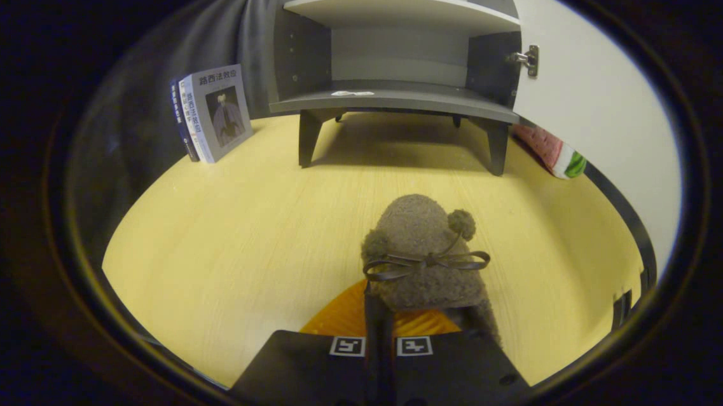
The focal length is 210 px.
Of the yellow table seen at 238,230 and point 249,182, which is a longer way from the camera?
Looks like point 249,182.

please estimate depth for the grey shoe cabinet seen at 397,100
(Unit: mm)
231 mm, roughly.

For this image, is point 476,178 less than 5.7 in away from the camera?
No

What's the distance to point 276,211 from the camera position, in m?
0.255 m.

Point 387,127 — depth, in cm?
Point 387,127 sits about 47.9 cm away.

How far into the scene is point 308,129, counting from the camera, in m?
I'd say 0.299 m.

